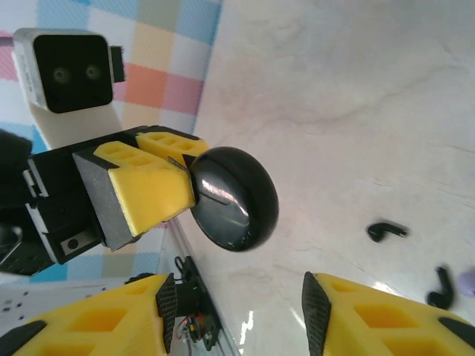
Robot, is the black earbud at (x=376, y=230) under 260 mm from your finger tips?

yep

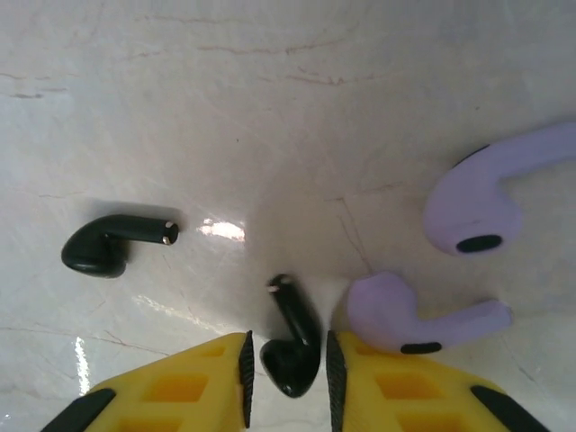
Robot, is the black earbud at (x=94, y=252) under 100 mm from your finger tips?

yep

